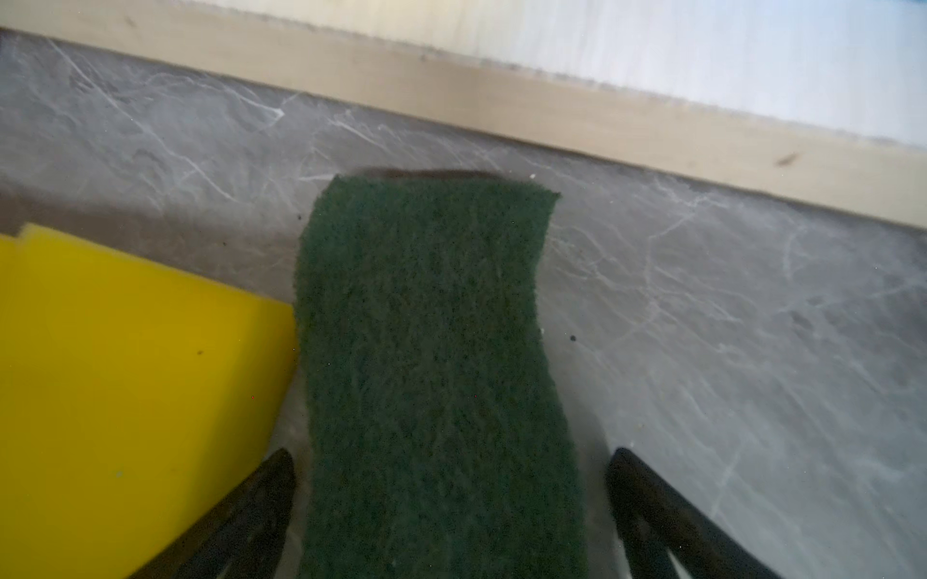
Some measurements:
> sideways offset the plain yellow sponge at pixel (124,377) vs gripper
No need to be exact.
3 in left.
